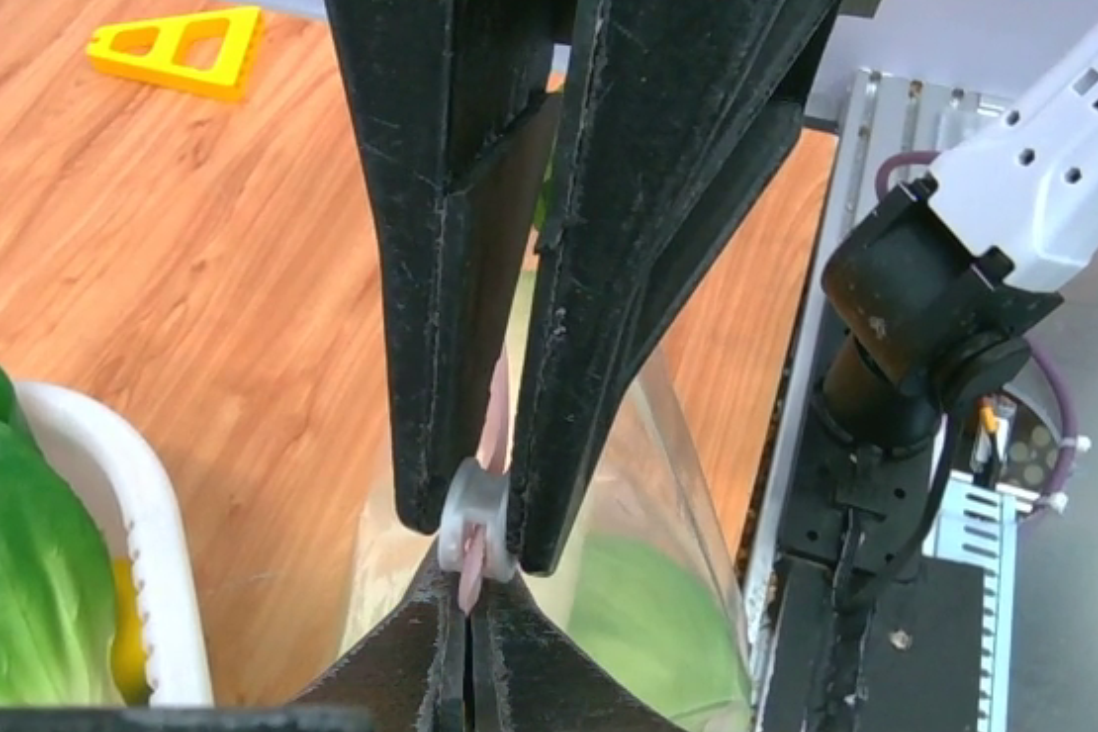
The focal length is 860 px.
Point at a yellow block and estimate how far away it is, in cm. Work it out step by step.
Location: (139, 50)
Edges: (88, 53), (254, 53)
Apparent size = 254 - 88 = 166 px
Actual size ≈ 12.8 cm
Depth = focal length × actual size / apparent size = 860 × 12.8 / 166 = 66.3 cm
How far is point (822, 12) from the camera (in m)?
0.10
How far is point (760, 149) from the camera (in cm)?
12.5
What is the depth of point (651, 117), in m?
0.08
